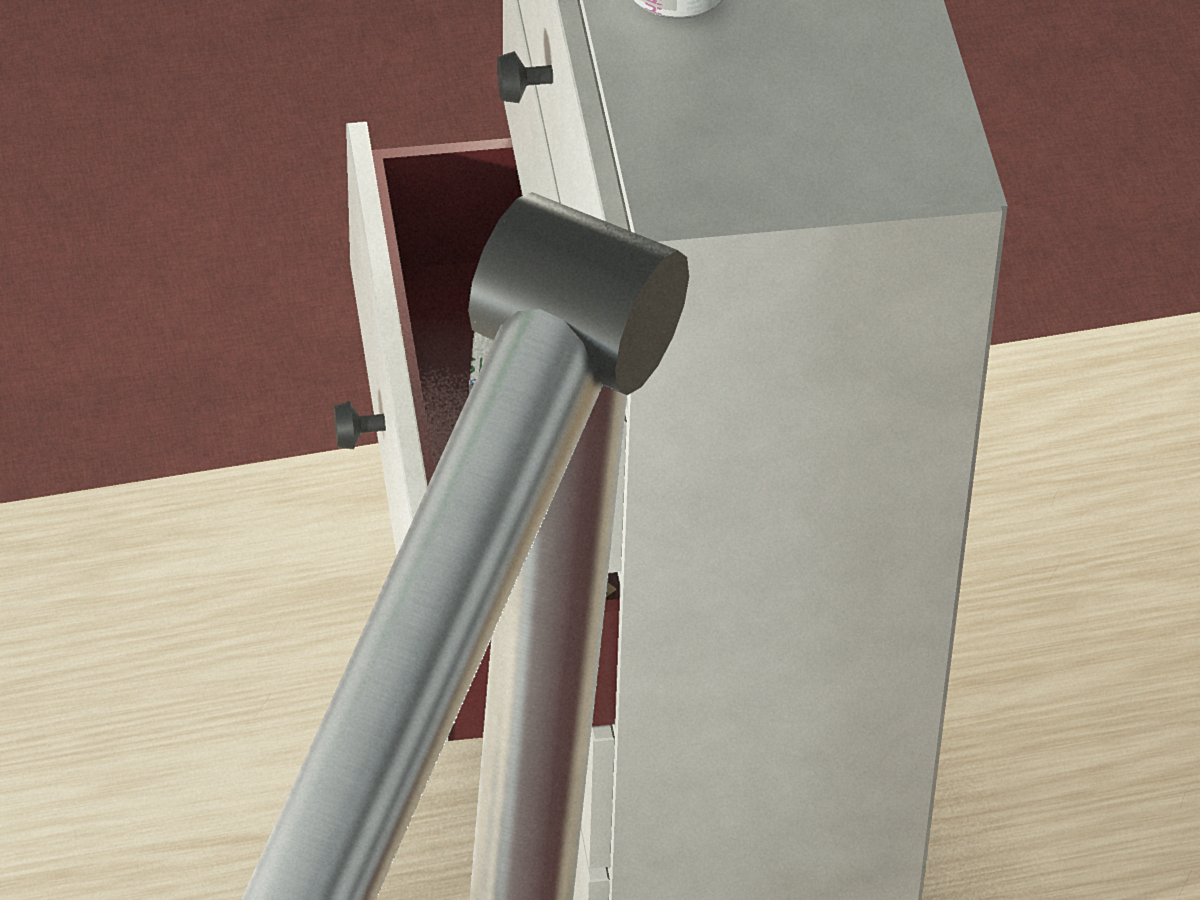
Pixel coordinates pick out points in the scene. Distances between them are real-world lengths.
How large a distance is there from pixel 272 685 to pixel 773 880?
16.15 inches

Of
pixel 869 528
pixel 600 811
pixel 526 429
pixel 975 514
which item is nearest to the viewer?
pixel 526 429

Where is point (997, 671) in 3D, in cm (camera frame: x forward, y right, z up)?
(276.4, 25.4, -14.2)

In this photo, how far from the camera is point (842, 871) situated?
2.49 m

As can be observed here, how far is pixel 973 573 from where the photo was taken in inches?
111.09

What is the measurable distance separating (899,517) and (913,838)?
278 mm

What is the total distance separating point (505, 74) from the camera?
227.1cm

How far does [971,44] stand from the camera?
14.175 feet

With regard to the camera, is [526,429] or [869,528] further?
[869,528]

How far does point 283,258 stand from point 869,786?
1750 mm

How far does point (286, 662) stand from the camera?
2757mm

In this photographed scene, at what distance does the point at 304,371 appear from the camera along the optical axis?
3988 millimetres

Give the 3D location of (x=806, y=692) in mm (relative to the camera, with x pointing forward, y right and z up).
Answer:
(2371, 113, -133)

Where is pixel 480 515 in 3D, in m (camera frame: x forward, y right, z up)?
(1.910, -0.053, -0.029)

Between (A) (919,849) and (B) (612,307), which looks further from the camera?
(A) (919,849)

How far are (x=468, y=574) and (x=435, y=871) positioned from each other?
0.77 metres

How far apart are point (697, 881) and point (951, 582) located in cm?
27.2

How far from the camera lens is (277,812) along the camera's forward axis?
8.771 feet

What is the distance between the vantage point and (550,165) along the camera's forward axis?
2340 millimetres

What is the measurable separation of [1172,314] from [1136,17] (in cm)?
42.4

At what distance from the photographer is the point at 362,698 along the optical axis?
1.89 metres

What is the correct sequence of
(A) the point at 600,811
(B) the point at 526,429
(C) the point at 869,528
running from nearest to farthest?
(B) the point at 526,429
(C) the point at 869,528
(A) the point at 600,811
